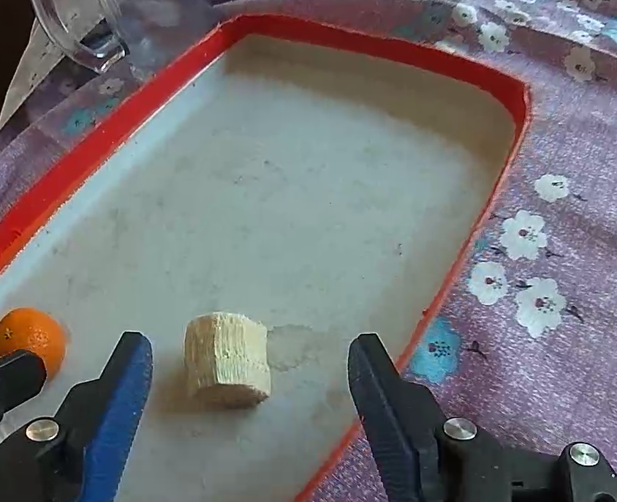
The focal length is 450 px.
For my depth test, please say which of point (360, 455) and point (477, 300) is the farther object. point (477, 300)
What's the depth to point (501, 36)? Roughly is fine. 269 mm.
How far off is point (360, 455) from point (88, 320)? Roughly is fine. My estimate is 141 mm.
